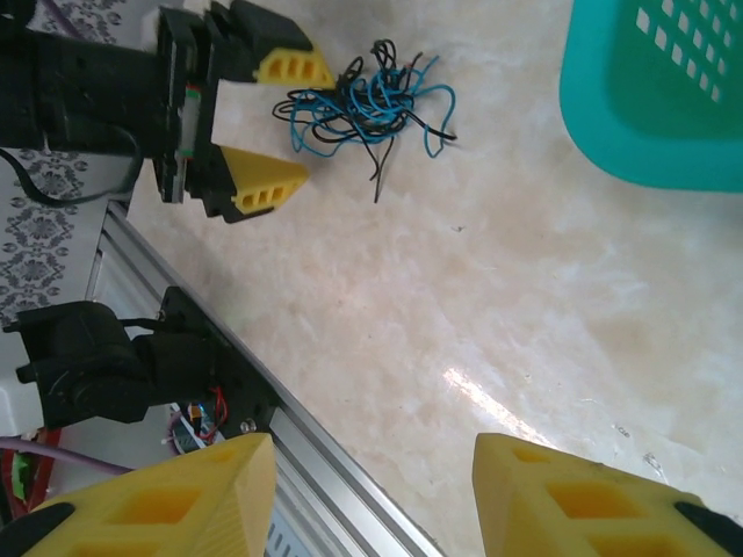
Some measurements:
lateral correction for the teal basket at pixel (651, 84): 9.0 centimetres to the right
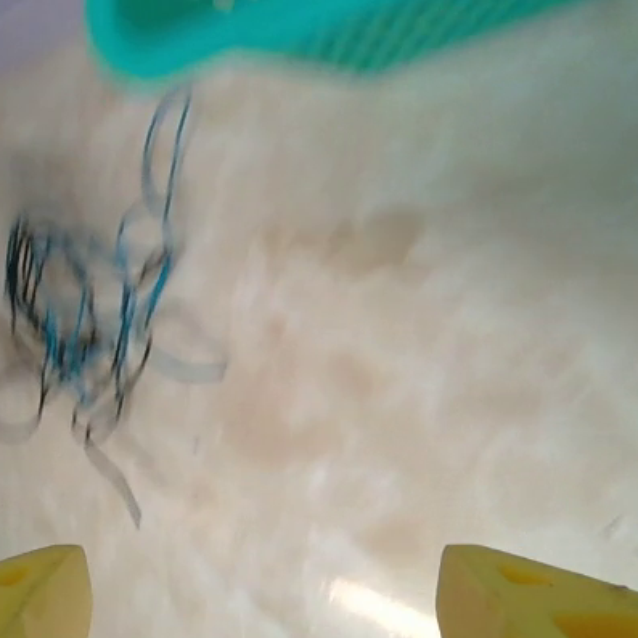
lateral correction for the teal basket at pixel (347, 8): 1.9 centimetres to the right
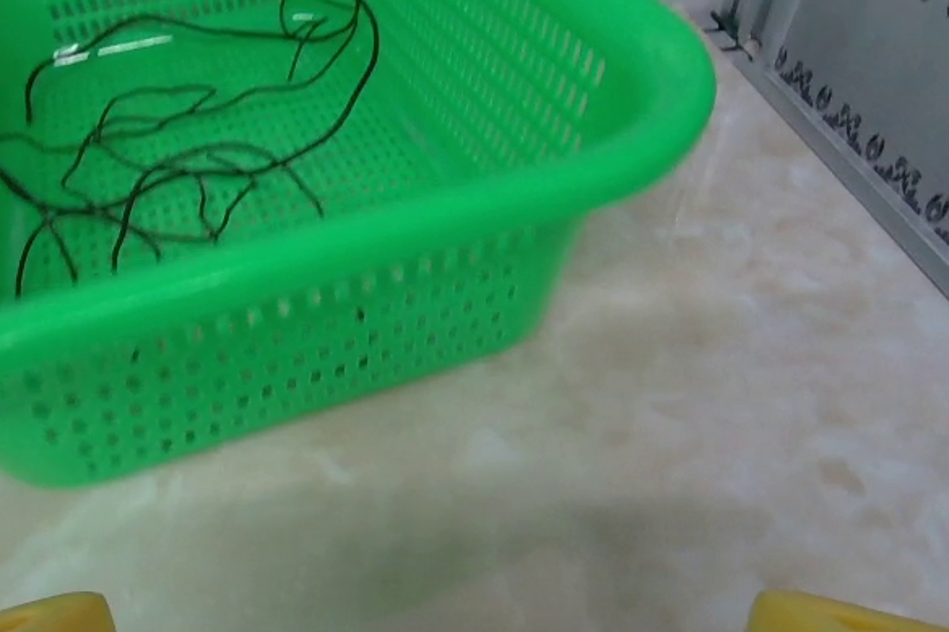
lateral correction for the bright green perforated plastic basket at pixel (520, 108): 3.5 centimetres to the right
